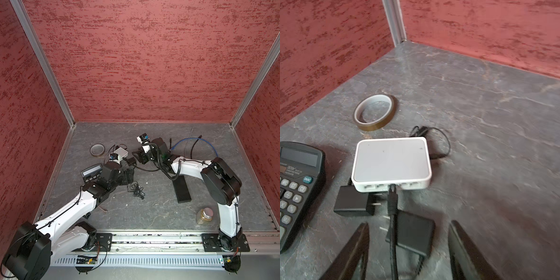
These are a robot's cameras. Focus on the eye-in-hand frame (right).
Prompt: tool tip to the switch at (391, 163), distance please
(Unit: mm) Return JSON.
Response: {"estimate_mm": 131}

